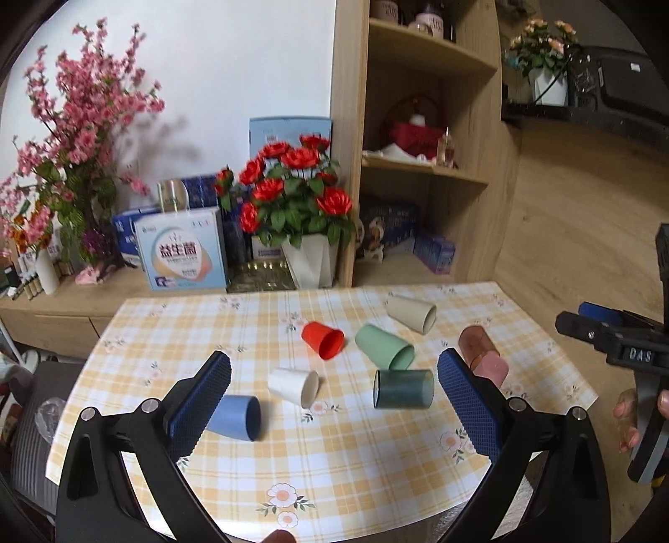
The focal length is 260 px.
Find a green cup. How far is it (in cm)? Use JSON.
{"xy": [389, 351], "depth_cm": 41.7}
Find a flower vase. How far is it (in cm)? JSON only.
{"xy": [312, 265], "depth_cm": 66.5}
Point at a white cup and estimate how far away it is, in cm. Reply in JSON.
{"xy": [296, 385], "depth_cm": 35.2}
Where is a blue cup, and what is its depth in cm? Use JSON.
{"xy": [235, 419], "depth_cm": 28.1}
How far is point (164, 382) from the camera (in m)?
0.374
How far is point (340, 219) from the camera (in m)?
0.580
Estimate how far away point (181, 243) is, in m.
0.631
